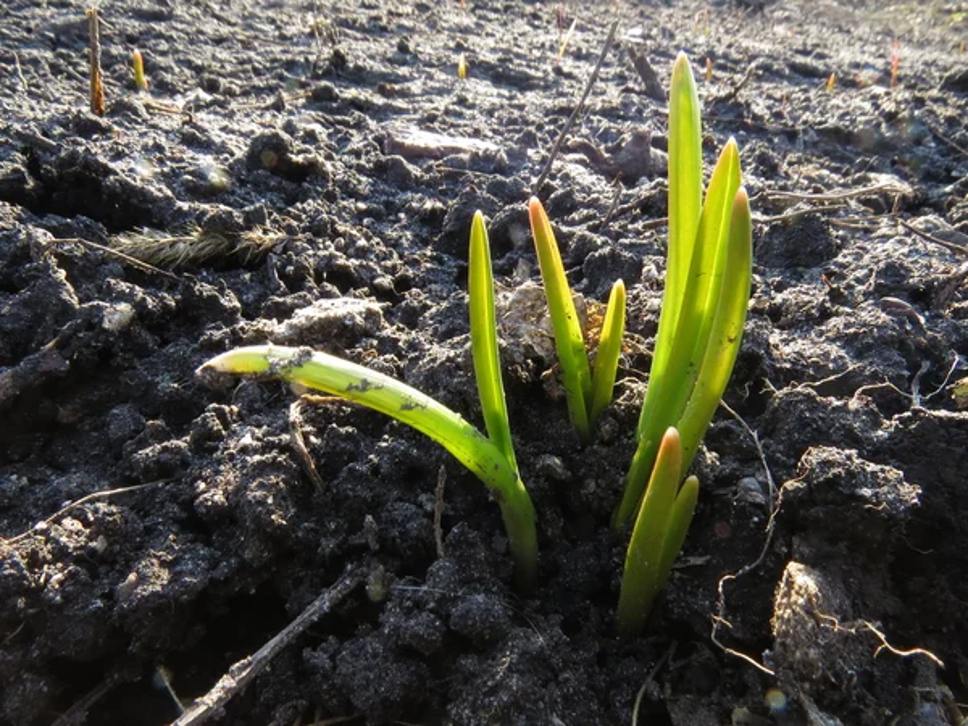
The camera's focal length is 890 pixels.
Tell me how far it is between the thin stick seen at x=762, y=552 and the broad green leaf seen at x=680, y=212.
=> Roughly 2.1 inches.
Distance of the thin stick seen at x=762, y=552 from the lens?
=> Maybe 5.5 inches.
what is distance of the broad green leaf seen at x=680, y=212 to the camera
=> Looks like 5.4 inches.
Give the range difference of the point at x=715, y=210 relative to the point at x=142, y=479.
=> Approximately -1.2 inches.
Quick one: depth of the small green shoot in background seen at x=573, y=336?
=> That's 5.9 inches.
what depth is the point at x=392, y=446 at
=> The point at x=392, y=446 sits about 6.2 inches away.
